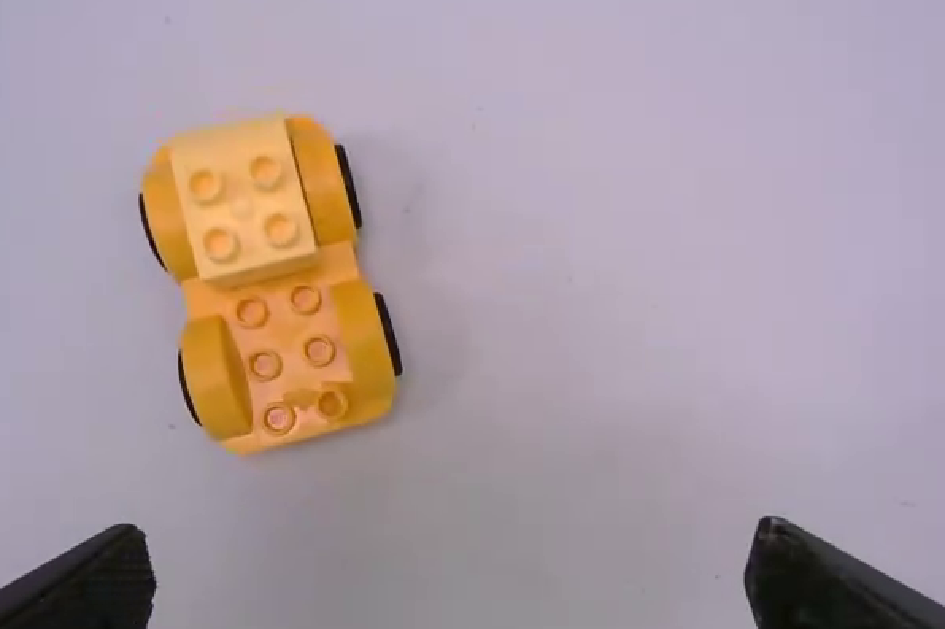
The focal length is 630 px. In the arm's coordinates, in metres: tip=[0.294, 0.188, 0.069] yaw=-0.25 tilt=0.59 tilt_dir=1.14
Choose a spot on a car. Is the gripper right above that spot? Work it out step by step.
Car: pixel (270, 280)
Spot straight below the gripper: (410, 478)
Offset right in the picture ≈ -0.042 m
Offset up in the picture ≈ 0.060 m
Picture right, in the arm's axes = (cos(yaw), sin(yaw)) = (cos(-0.25), sin(-0.25)) = (0.969, -0.247)
Picture up, in the arm's axes = (-sin(yaw), cos(yaw)) = (0.247, 0.969)
Move = offset right × picture right + offset up × picture up = -0.042 × (0.969, -0.247) + 0.060 × (0.247, 0.969) = (-0.026, 0.069) m
Goal = tip + move = (0.294, 0.188) + (-0.026, 0.069) = (0.268, 0.257) m
Distance to move = √((-0.026)² + 0.069²) = 0.074 m
Lined up (within 0.02 m)? 0.074 ≥ 0.02, so no
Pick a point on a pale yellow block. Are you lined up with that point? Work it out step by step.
Pale yellow block: pixel (246, 202)
Spot straight below the gripper: (410, 478)
Offset right in the picture ≈ -0.045 m
Offset up in the picture ≈ 0.077 m
Picture right, in the arm's axes = (cos(yaw), sin(yaw)) = (cos(-0.25), sin(-0.25)) = (0.969, -0.247)
Picture up, in the arm's axes = (-sin(yaw), cos(yaw)) = (0.247, 0.969)
Move = offset right × picture right + offset up × picture up = -0.045 × (0.969, -0.247) + 0.077 × (0.247, 0.969) = (-0.025, 0.086) m
Goal = tip + move = (0.294, 0.188) + (-0.025, 0.086) = (0.269, 0.274) m
Distance to move = √((-0.025)² + 0.086²) = 0.090 m
Lined up (within 0.02 m)? 0.090 ≥ 0.02, so no
